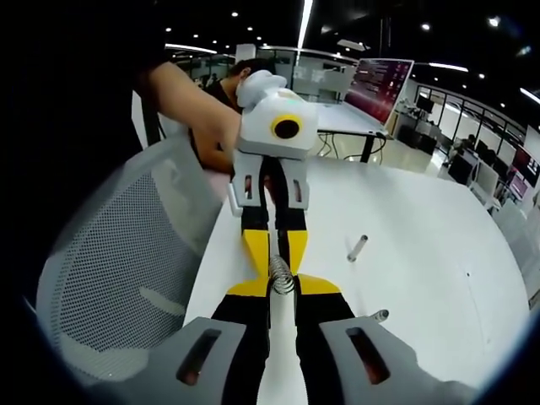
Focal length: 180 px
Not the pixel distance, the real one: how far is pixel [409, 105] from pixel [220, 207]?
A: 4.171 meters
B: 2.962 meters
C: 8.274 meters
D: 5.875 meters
D
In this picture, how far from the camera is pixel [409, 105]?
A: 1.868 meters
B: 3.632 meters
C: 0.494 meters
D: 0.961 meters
B
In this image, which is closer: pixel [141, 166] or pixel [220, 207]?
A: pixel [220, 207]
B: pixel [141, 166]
B
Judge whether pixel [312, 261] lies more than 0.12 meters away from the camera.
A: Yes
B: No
A
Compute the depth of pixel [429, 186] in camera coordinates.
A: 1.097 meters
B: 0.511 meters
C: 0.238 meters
B
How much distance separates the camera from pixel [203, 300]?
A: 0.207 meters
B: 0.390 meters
A
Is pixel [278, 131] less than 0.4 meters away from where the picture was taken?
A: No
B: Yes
B
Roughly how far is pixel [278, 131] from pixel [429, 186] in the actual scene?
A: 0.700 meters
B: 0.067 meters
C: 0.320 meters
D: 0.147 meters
A
